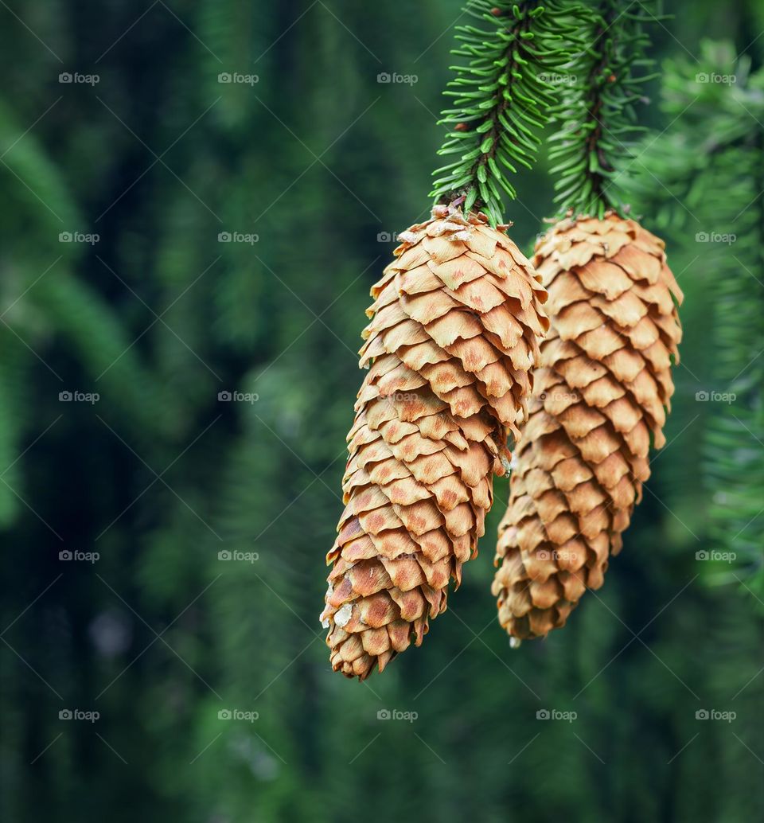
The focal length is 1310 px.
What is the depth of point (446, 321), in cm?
34.3
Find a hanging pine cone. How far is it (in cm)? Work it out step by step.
Location: (430, 430)
Opposite edges: (364, 676), (482, 216)
Size in pixels = √((482 - 364)² + (676 - 216)²) = 475 px
Physical size ≈ 12.3 cm
Depth = focal length × physical size / size in pixels = 1310 × 12.3 / 475 = 33.9 cm
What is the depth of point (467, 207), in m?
0.355
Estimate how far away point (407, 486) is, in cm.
33.2
